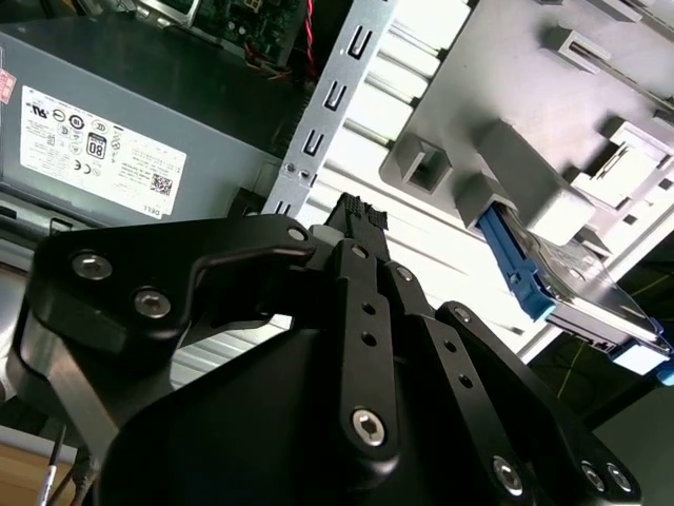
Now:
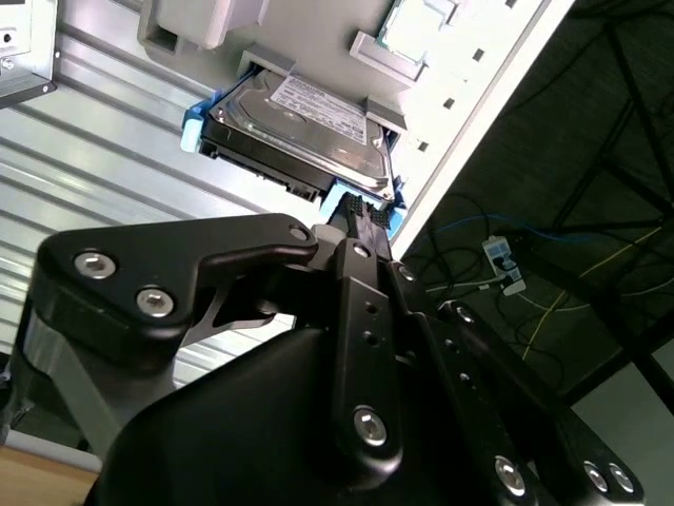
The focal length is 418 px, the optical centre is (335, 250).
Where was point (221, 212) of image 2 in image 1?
hidden
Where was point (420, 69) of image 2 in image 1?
[623, 200]
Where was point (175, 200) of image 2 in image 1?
hidden
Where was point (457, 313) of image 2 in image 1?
on the gripper
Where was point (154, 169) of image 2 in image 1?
hidden
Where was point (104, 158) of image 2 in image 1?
hidden
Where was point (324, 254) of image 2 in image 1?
moved
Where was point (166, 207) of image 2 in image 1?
hidden
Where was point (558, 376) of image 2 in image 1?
[590, 396]
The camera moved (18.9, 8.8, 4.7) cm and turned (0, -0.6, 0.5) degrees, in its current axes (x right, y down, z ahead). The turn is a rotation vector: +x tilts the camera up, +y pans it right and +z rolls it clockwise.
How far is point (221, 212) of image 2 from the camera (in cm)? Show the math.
In image 1: hidden, so can't triangulate
Depth by eye ~ 39.8 cm
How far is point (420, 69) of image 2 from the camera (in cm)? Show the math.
In image 1: (623, 200)
Lens distortion: small
Corrected for the turn = (623, 200) rotated by (0, 0.6, -0.5) degrees = (629, 197)
Parallax in x = 629 - 420 = 209 px
Pixels from centre = 629 - 335 = 294 px
Depth = (focal length * move right - pixels from centre * move ahead) / parallax = (418 * 18.9 - 294 * 4.7) / 209 = (7900.2 - 1381.8) / 209 = 6518.4 / 209 = 31.2 cm
